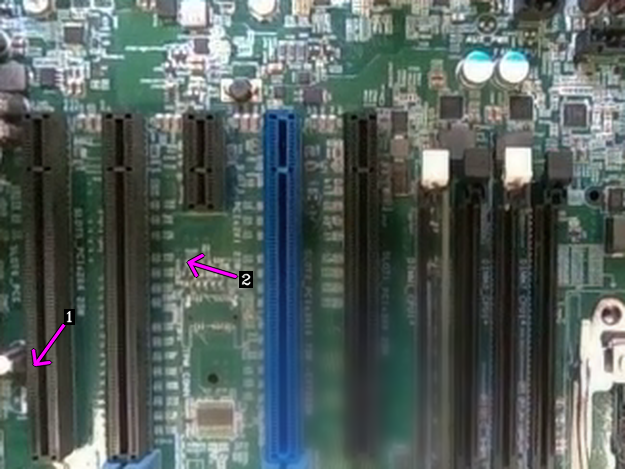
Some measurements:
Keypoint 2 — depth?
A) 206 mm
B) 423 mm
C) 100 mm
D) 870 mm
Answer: A)
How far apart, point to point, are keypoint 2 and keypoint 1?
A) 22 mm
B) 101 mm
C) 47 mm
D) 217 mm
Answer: C)
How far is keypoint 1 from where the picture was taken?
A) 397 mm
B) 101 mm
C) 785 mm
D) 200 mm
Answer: D)
